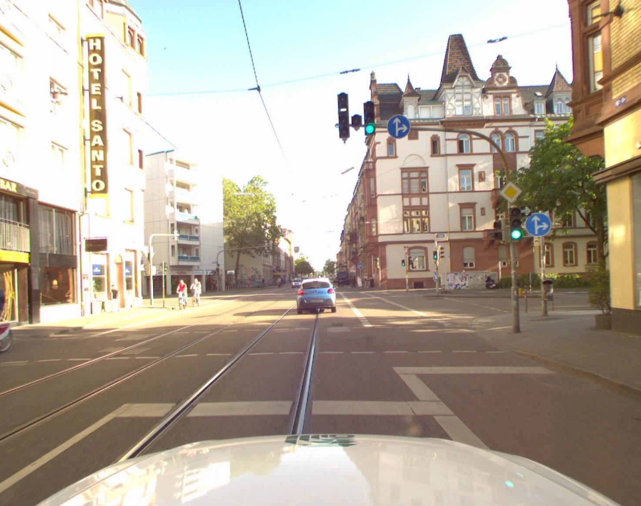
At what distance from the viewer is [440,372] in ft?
22.1

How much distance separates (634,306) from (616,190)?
2.44m

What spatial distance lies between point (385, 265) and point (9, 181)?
33.6m

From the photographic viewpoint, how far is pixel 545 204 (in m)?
33.0

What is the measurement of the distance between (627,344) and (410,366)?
4.18m

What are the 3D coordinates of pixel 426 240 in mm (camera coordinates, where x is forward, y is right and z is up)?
(43517, 10721, 1148)

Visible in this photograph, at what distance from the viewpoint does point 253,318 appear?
16820mm

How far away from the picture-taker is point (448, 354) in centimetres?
837

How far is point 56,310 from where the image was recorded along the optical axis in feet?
58.7

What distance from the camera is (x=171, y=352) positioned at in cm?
920

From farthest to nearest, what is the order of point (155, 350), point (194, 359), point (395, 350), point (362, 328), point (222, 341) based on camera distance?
point (362, 328)
point (222, 341)
point (155, 350)
point (395, 350)
point (194, 359)

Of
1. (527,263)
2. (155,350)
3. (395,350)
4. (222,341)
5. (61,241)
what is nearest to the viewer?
(395,350)

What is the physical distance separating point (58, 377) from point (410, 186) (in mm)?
40543

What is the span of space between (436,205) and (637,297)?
118 feet

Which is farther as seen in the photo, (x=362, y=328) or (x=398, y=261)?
(x=398, y=261)

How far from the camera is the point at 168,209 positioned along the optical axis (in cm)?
5428

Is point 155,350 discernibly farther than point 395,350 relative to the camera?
Yes

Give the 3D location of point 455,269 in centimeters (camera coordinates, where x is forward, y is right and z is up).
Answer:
(4333, 1373, -172)

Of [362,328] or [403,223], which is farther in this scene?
[403,223]

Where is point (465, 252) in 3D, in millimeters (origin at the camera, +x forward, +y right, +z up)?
(43603, 14747, -4)

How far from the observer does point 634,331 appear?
339 inches

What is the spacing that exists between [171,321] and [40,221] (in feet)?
23.6

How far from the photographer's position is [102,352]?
9.54m
